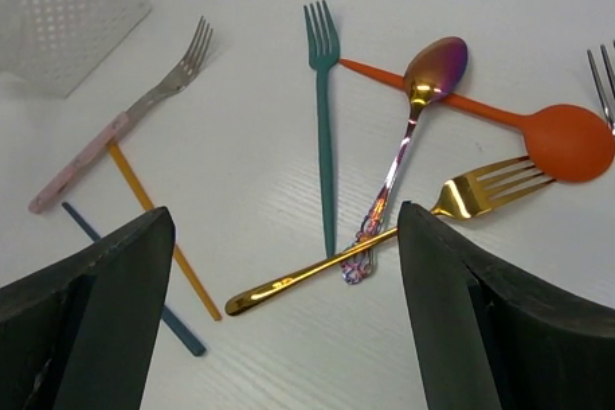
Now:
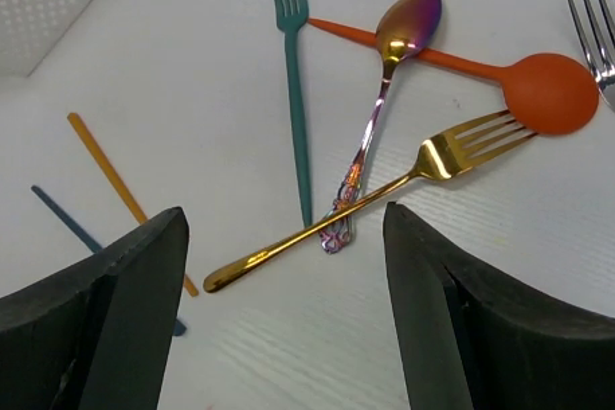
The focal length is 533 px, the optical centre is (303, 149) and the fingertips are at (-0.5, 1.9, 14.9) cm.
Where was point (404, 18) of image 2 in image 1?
[431, 64]
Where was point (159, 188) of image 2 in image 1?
[187, 213]
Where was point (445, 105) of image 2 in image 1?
[467, 148]
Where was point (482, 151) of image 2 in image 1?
[502, 193]
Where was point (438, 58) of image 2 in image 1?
[463, 103]
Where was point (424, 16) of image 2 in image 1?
[451, 63]
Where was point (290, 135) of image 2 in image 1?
[317, 169]
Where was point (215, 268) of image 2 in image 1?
[238, 292]
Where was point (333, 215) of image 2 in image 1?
[356, 247]
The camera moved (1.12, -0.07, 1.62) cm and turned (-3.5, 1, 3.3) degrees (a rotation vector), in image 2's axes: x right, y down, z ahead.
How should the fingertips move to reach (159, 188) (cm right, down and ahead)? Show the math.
In image 1: (187, 213)
Lens distortion: small
Without the rotation = (187, 213) rotated by (3.5, -1, -3.3) degrees = (181, 187)
Shift in x = 181 − 159 = 22 px
Pixels from centre = 181 − 303 = -122 px
Depth = (focal length × move right − pixels from centre × move ahead) / shift = (533 × 1.12 − (-122) × 1.62) / 22 = (596.96 − (-197.64)) / 22 = 794.6 / 22 = 36.1 cm
Right of the camera = (x − centre x) × depth / focal length = (159 − 303) × 36.1 / 533 = -9.8 cm
Down from the camera = (y − centre y) × depth / focal length = (188 − 149) × 36.1 / 533 = 2.6 cm
From the fingertips = (right, down, depth) − fingertips = (-9.8, 2.6, 36.1) − (-0.5, 1.9, 14.9) = (-9.3, 0.7, 21.2) cm
Between the fingers? no
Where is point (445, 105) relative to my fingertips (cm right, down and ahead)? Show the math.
In image 1: (467, 148)
Lens distortion: small, but there's too little parallax to triangulate reliably
Depth ≈ 29.0 cm
Right of the camera = (x − centre x) × depth / focal length = (445 − 303) × 29.0 / 533 = 7.7 cm
Down from the camera = (y − centre y) × depth / focal length = (105 − 149) × 29.0 / 533 = -2.4 cm
From the fingertips = (right, down, depth) − fingertips = (7.7, -2.4, 29.0) − (-0.5, 1.9, 14.9) = (8.2, -4.3, 14.1) cm
Between the fingers? no
